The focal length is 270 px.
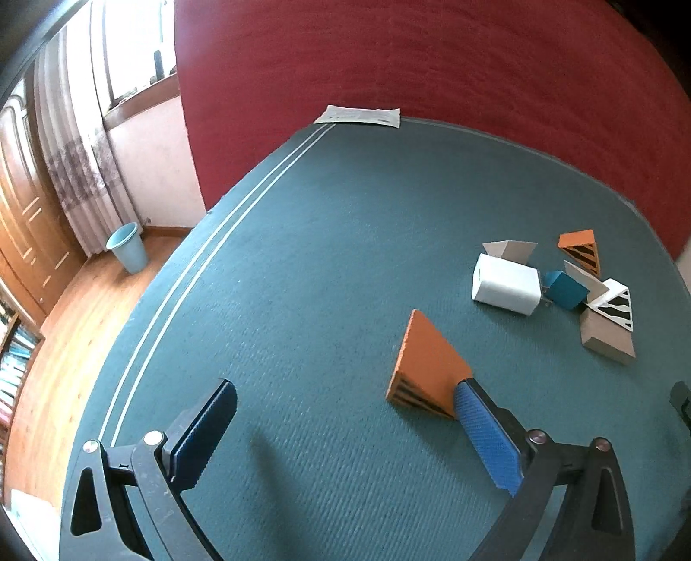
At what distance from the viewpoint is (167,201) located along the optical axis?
3.824 feet

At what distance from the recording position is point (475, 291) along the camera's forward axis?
16.4 cm

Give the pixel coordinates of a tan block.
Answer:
(605,341)

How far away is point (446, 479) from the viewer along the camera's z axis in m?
0.102

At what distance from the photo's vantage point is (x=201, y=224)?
0.232 metres

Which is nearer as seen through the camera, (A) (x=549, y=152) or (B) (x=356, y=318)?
(B) (x=356, y=318)

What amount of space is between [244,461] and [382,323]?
0.111 metres

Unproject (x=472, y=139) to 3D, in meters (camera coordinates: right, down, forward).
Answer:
(0.226, -0.289, 0.383)

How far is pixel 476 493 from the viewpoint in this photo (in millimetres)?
94

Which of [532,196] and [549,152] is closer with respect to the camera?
[532,196]

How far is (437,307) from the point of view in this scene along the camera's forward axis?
0.540 feet

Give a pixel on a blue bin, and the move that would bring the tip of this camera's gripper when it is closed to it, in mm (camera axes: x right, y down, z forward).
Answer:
(128, 246), offset (-1195, -319, 934)

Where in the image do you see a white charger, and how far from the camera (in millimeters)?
(505, 289), 150 millimeters

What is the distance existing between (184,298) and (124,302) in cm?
140.8

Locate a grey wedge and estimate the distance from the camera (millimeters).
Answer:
(510, 250), 171 millimeters

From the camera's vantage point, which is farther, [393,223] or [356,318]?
[393,223]

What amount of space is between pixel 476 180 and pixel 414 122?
251 millimetres

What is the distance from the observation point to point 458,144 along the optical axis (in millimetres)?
358

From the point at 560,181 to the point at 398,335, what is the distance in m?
0.425

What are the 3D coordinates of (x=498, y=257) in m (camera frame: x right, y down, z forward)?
(0.114, -0.031, 0.178)

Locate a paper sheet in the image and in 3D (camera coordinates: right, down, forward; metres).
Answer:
[359, 115], at (0.021, -0.346, 0.419)

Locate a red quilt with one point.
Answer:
(432, 65)

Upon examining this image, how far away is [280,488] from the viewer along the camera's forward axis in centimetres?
10.1
